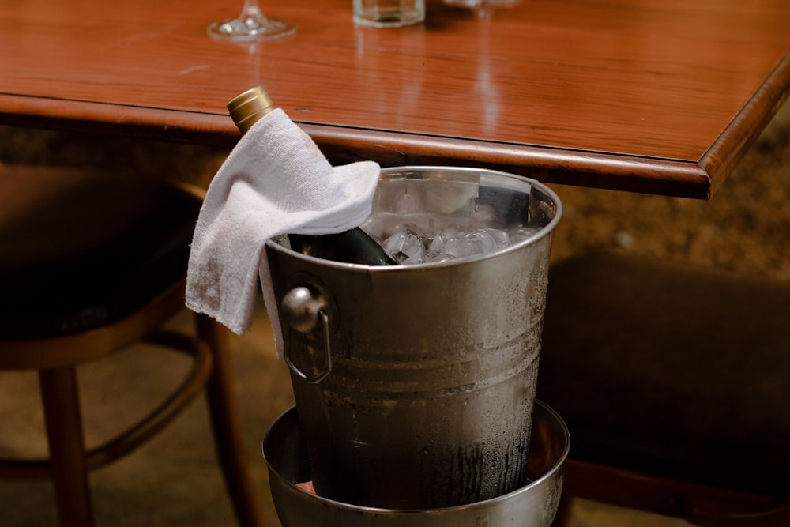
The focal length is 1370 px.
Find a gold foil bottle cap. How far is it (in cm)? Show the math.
Position in the image: (250, 107)
Edges: (233, 121), (267, 93)
Apparent size = √((267 − 233)² + (121 − 93)²) = 44 px
True size ≈ 3.1 cm
Depth = focal length × true size ÷ apparent size = 1370 × 3.1 ÷ 44 = 96.5 cm
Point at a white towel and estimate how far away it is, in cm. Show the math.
Position in the image: (267, 211)
Edges: (193, 310), (317, 147)
Apparent size = √((317 − 193)² + (310 − 147)²) = 205 px
True size ≈ 14.3 cm
Depth = focal length × true size ÷ apparent size = 1370 × 14.3 ÷ 205 = 95.6 cm
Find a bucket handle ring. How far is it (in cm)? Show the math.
Position in the image: (306, 322)
Edges: (301, 286), (314, 383)
Apparent size = √((314 − 301)² + (383 − 286)²) = 98 px
True size ≈ 6.4 cm
Depth = focal length × true size ÷ apparent size = 1370 × 6.4 ÷ 98 = 89.5 cm
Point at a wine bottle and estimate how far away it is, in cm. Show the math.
Position in the image: (310, 242)
Edges: (237, 97), (365, 265)
Apparent size = √((365 − 237)² + (265 − 97)²) = 211 px
True size ≈ 15.1 cm
Depth = focal length × true size ÷ apparent size = 1370 × 15.1 ÷ 211 = 98.0 cm
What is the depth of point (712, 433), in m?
1.186
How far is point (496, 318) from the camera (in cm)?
91.5
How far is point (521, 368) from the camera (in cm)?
94.9
